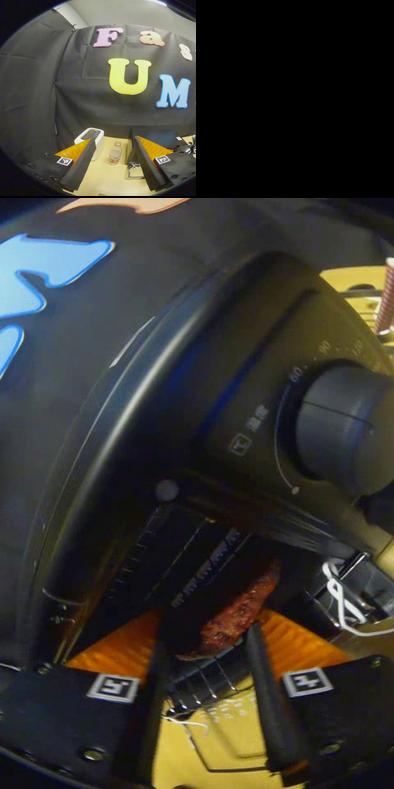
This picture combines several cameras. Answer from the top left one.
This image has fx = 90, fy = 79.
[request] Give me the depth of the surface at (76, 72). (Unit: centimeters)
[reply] 73.1 cm
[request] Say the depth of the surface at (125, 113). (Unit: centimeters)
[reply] 67.1 cm
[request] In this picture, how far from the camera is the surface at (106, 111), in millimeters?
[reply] 705 mm
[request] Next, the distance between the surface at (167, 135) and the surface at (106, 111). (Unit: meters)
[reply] 0.518 m
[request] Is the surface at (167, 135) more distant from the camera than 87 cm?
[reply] No
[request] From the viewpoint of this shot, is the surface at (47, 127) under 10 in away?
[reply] No
